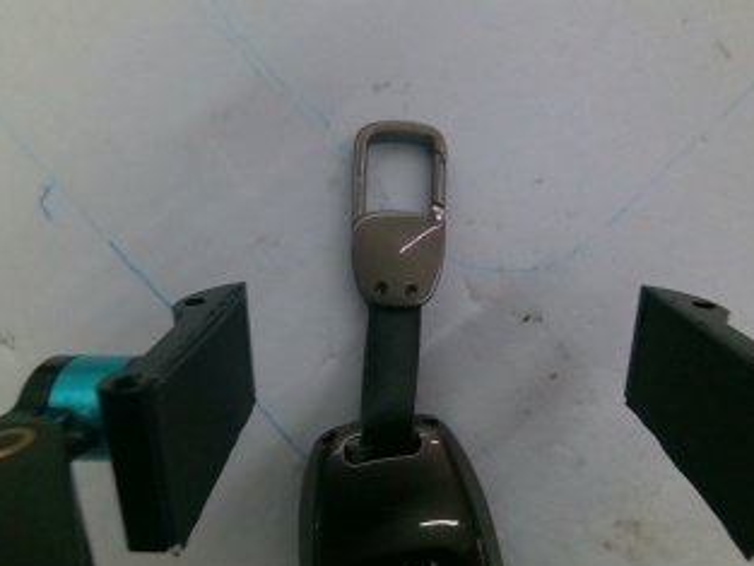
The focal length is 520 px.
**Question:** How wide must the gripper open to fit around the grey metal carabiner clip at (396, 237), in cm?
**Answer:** 2.1 centimeters

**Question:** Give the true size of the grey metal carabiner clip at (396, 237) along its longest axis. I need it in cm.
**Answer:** 4.2 centimeters

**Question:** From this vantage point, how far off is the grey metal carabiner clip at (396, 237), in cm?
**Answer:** 11.4 centimeters

